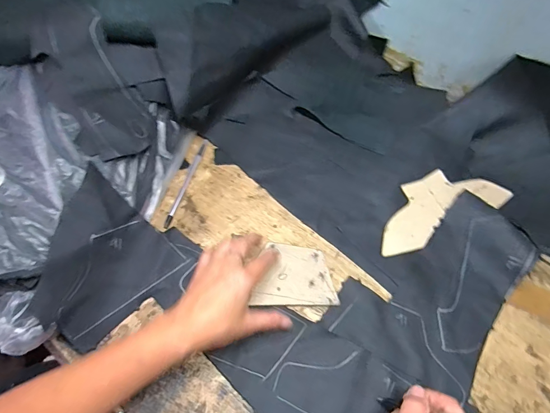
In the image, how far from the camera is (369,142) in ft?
1.68

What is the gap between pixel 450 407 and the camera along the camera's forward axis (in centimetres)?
29.5

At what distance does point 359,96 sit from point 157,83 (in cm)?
29.4

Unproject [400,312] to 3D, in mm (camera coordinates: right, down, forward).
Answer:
(141, 122, 403)

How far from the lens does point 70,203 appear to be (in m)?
0.35

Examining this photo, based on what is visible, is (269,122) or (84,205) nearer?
(84,205)

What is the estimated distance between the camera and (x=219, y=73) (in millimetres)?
460

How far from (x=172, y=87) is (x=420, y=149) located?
0.34 metres

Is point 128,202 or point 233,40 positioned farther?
point 233,40

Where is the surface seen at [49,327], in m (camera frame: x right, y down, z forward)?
(-0.220, 0.118, 0.312)

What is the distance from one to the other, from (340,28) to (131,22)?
320 millimetres

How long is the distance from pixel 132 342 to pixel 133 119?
0.840 ft

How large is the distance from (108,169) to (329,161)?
0.29 m

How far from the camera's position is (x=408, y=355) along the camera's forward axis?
378 millimetres

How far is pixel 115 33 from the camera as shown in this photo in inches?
15.25

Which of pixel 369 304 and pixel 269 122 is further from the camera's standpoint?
pixel 269 122

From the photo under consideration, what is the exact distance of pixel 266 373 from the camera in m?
0.35

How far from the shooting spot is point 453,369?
0.37 metres

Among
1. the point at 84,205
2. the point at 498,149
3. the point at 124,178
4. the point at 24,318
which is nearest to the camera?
the point at 24,318

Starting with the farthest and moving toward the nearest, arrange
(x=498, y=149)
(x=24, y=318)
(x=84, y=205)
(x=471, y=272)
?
(x=498, y=149) > (x=471, y=272) > (x=84, y=205) > (x=24, y=318)

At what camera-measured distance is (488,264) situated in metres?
0.43

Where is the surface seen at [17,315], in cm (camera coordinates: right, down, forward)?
(-24.6, 10.4, 30.3)

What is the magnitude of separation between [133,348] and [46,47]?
33.1 centimetres
